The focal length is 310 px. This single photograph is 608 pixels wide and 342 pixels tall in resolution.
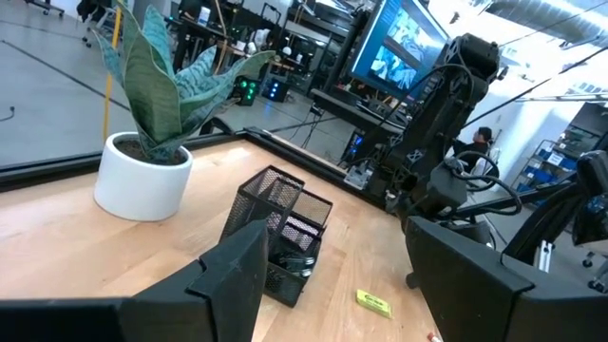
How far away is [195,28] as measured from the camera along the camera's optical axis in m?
3.957

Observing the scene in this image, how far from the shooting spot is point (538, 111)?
446.8cm

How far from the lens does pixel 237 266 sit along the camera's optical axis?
0.073 m

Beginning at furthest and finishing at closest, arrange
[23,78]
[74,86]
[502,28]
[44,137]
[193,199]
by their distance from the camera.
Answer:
[502,28]
[74,86]
[23,78]
[44,137]
[193,199]

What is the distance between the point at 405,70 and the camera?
1.578 meters

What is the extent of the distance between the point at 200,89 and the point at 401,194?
38.1cm

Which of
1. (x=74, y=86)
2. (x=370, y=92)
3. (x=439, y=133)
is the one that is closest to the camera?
(x=439, y=133)

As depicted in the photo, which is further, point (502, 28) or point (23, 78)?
point (502, 28)

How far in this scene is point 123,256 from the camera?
30.7 cm

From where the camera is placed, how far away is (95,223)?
0.329 m

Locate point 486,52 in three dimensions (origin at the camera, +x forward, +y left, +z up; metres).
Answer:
(0.534, -0.316, 0.213)

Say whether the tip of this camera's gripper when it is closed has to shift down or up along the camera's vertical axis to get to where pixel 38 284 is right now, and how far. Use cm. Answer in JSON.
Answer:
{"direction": "down", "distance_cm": 7.0}

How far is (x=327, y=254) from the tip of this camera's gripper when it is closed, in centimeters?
37.2

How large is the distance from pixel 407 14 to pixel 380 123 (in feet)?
1.826

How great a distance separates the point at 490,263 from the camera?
0.069 meters

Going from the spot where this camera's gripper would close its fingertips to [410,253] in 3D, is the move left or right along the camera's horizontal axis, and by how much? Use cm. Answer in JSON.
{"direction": "right", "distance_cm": 2.5}

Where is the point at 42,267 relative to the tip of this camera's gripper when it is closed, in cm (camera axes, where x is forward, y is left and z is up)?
(15.1, 23.6, -6.1)

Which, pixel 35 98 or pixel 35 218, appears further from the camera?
pixel 35 98

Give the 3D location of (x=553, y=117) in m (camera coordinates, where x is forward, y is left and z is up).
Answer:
(4.407, -3.577, 0.826)

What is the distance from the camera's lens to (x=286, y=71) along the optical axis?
17.256 feet

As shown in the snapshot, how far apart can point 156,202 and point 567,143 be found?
5649mm

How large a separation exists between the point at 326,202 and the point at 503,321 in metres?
0.451

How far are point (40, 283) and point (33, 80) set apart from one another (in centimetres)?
364.4

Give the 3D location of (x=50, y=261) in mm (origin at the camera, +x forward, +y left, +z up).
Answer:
(268, 225, -77)

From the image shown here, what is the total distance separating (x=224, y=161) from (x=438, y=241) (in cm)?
58.2

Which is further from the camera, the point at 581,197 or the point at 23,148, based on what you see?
the point at 23,148

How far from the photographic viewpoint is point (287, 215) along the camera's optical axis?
0.319 m
